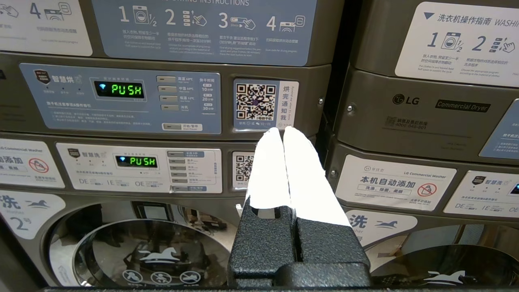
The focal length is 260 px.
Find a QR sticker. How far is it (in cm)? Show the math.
Position in the image: (254, 94)
Edge pixels: (236, 101), (275, 102)
Span in pixels = sqrt((275 - 236)**2 + (102 - 101)**2) = 39 px
Actual span ~ 6.2 cm
Distance from the camera = focal length * actual span / span in pixels = 260 * 6.2 / 39 = 41.3 cm
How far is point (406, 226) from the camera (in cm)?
54.0
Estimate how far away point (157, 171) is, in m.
0.473
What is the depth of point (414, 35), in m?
0.345
